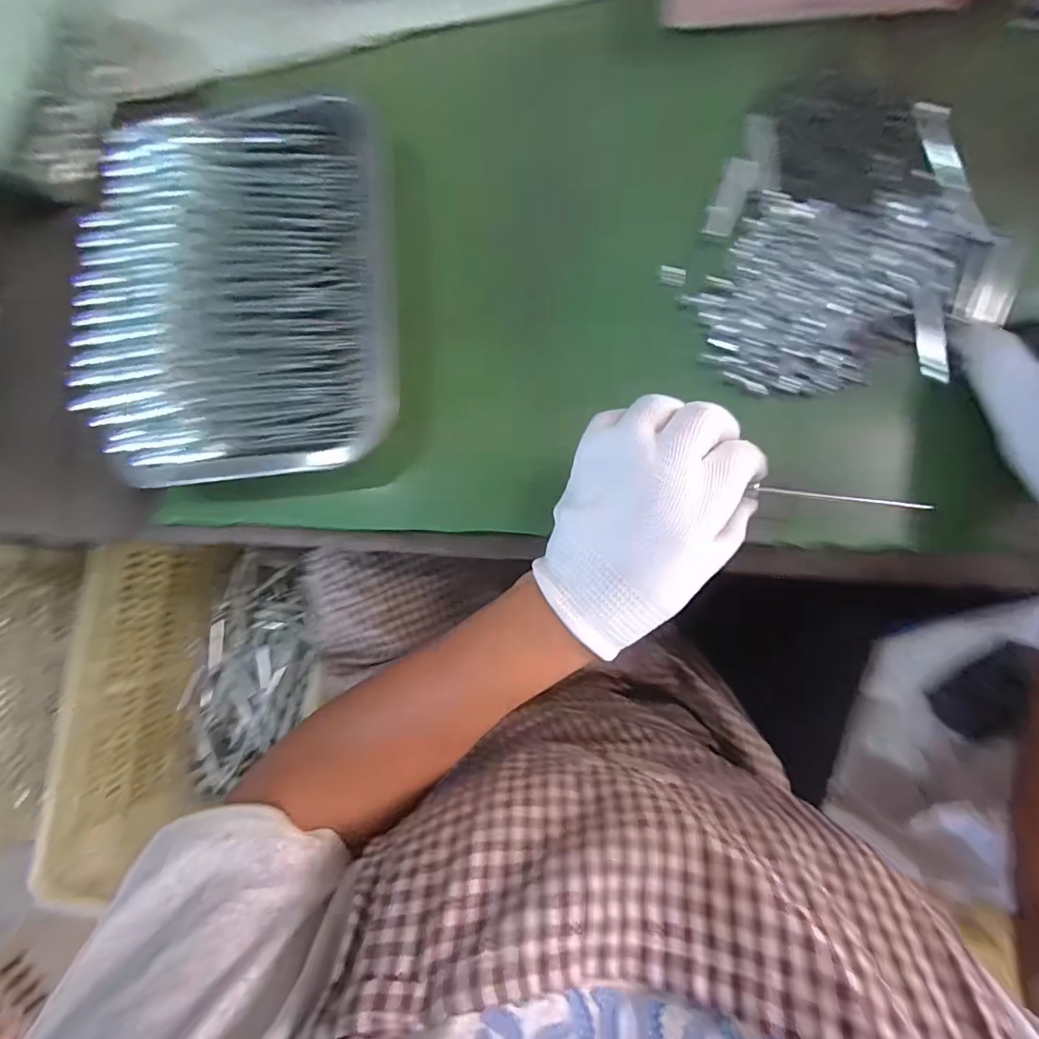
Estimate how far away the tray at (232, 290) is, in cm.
29.8
